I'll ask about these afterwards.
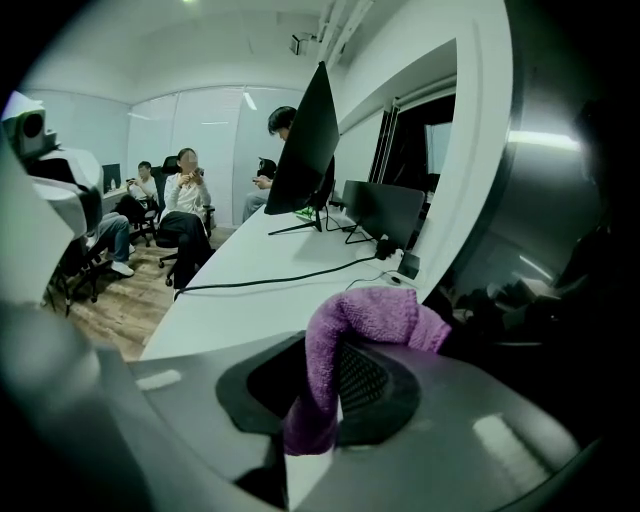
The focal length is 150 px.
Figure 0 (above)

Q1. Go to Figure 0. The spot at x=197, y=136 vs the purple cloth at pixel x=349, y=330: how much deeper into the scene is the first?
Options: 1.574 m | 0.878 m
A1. 1.574 m

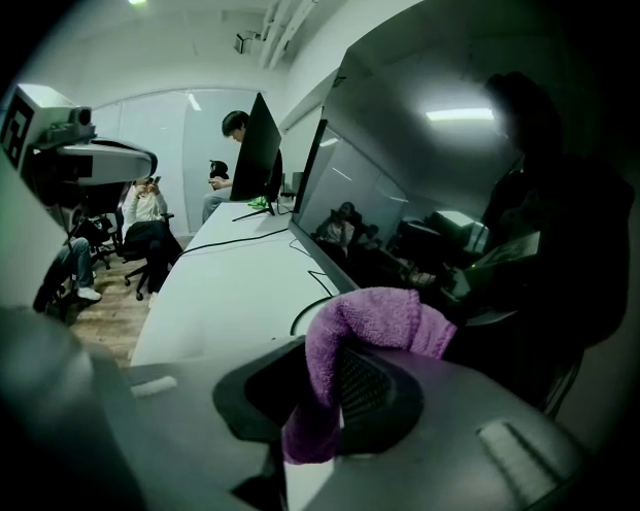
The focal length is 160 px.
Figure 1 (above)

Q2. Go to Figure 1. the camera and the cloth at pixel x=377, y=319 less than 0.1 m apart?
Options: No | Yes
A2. Yes

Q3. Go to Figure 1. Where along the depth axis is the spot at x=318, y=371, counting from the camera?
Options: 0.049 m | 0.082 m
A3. 0.082 m

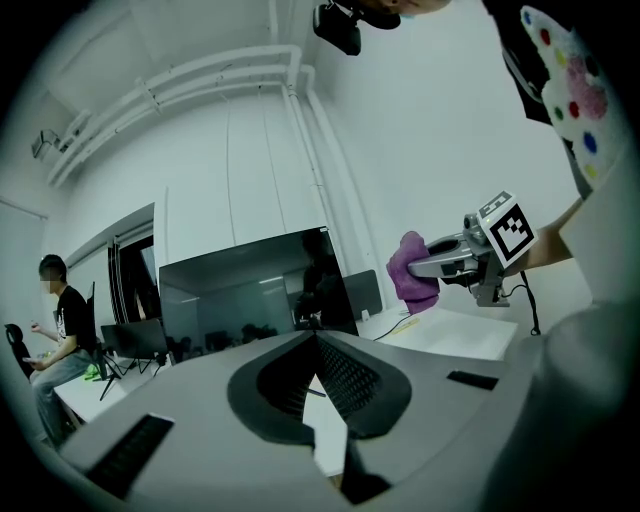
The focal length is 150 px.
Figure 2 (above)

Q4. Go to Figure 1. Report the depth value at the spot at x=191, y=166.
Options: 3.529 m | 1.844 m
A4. 1.844 m

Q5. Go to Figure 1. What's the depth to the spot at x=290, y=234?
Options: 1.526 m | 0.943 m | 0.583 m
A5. 0.583 m

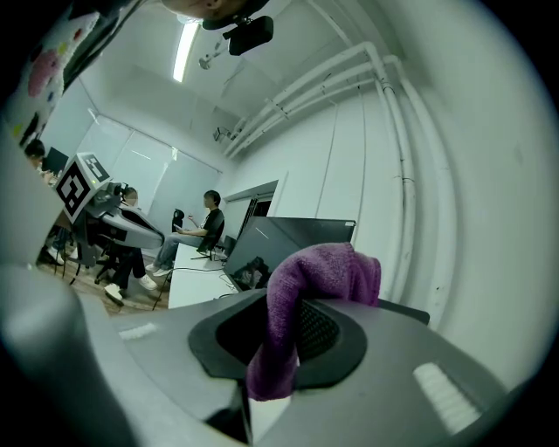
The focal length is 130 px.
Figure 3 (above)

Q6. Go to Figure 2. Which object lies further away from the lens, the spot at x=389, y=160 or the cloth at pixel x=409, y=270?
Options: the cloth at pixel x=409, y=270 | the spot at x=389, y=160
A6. the spot at x=389, y=160

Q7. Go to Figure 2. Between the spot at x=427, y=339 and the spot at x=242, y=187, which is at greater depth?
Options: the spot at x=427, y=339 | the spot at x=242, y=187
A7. the spot at x=242, y=187

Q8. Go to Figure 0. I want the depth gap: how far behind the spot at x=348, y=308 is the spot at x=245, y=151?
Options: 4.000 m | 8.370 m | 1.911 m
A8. 1.911 m

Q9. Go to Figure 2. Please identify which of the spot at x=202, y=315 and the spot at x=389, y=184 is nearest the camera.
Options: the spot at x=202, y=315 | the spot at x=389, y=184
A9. the spot at x=202, y=315

